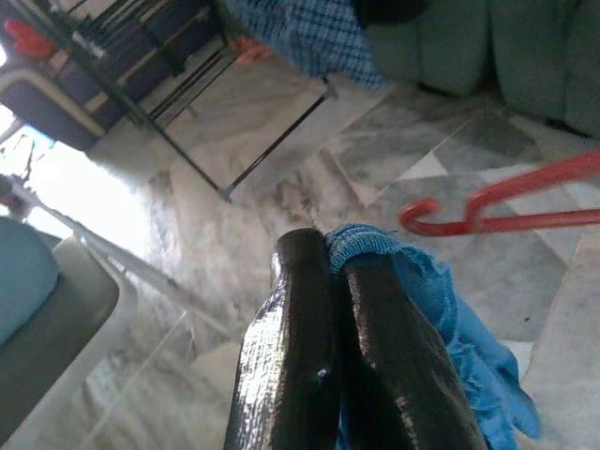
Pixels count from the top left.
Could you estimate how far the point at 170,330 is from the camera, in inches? 42.1 in.
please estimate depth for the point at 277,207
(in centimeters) 116.1 cm.
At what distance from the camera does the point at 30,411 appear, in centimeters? 63.9 cm.
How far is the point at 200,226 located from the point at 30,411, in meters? 0.686 m.
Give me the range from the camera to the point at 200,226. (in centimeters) 123.7 cm.
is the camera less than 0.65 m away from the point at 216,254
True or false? False.
